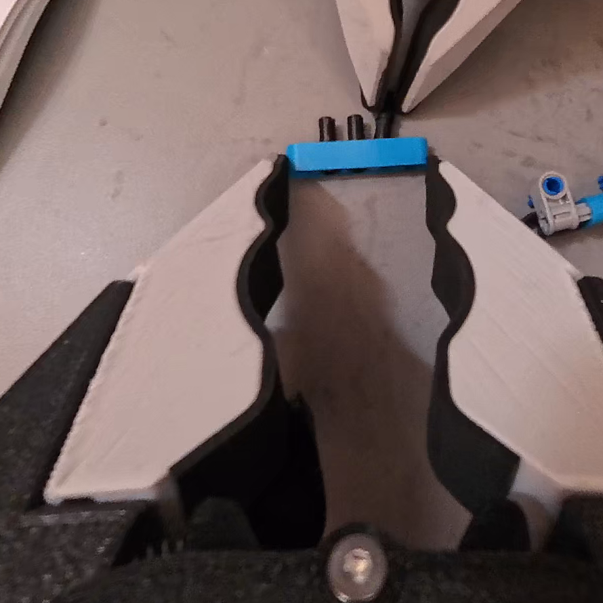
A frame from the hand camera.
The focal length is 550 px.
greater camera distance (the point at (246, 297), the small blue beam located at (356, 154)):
the small blue beam located at (356, 154)
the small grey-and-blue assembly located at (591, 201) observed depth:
12.9 cm
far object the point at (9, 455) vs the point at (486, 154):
the point at (486, 154)
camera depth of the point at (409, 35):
14.9 cm
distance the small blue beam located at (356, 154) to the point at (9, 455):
10.3 cm
